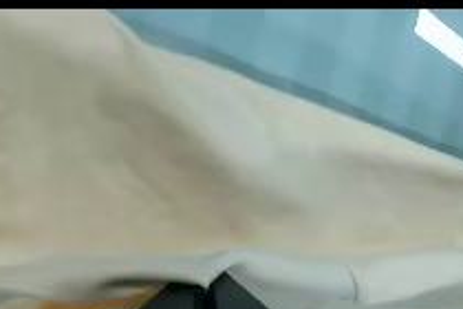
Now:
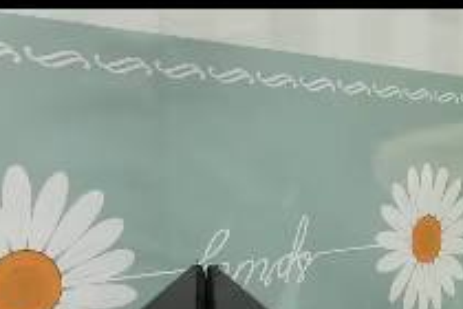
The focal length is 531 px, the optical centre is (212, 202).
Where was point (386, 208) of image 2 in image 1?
out of view
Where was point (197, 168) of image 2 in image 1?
out of view
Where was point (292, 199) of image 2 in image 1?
out of view
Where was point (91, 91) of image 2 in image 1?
out of view
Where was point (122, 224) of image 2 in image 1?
out of view
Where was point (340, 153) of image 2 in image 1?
out of view
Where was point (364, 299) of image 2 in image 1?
out of view
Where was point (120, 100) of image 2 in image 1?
out of view
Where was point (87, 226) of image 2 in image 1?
out of view
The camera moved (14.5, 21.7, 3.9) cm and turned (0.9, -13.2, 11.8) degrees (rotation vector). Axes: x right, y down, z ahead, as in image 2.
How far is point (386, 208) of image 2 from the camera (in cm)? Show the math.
Match in image 1: out of view, so can't triangulate
Depth ≈ 39.9 cm
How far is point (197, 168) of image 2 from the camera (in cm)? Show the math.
Match in image 1: out of view, so can't triangulate
Depth ≈ 31.2 cm
